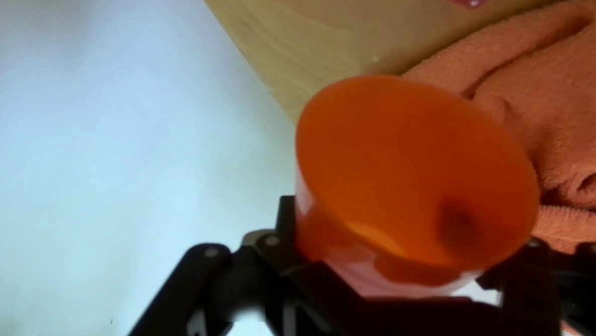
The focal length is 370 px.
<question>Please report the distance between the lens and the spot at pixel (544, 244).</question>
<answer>Maybe 122 millimetres.</answer>
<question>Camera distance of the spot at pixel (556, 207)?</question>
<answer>182 millimetres or so.</answer>
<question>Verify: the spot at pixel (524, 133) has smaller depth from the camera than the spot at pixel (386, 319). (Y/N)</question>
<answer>N</answer>
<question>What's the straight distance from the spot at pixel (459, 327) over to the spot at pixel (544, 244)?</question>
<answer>59 millimetres</answer>
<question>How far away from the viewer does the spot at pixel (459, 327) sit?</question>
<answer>The depth is 85 millimetres.</answer>
